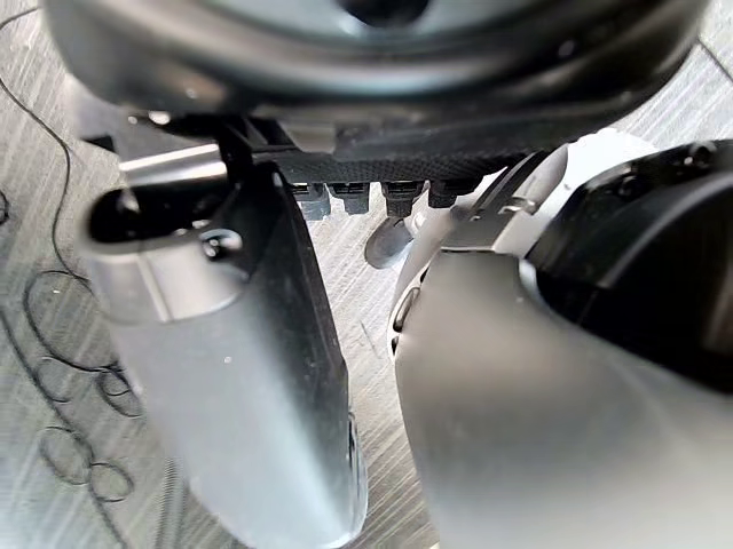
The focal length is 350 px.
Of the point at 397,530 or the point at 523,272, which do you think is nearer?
the point at 523,272

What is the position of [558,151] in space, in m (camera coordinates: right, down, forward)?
(0.075, -0.052, 0.140)

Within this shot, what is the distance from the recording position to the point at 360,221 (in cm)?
62.2

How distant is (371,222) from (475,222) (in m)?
0.479

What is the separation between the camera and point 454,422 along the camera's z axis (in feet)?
0.210

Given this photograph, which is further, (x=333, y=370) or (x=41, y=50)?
(x=41, y=50)

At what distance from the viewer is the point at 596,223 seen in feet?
0.242

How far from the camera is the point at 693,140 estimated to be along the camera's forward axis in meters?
0.531

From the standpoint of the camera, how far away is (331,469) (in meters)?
0.068

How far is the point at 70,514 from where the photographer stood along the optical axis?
0.926m

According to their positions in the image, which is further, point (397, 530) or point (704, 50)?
point (397, 530)

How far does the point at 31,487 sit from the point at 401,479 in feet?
3.296

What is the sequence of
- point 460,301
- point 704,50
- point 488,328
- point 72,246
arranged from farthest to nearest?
point 72,246, point 704,50, point 460,301, point 488,328

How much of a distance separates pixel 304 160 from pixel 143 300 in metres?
0.046

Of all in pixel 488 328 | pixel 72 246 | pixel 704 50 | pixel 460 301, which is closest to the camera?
pixel 488 328

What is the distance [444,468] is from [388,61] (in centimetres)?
6.5

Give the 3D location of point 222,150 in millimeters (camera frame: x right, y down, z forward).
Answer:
(-21, -18, 50)

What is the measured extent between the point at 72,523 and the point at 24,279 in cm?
70.8

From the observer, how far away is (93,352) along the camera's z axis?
0.765m

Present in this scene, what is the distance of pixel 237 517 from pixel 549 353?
0.061 m

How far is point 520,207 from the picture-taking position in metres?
0.135

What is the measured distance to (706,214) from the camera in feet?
0.220

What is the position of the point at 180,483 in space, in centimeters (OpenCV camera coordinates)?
(-46.7, 49.7, 84.8)
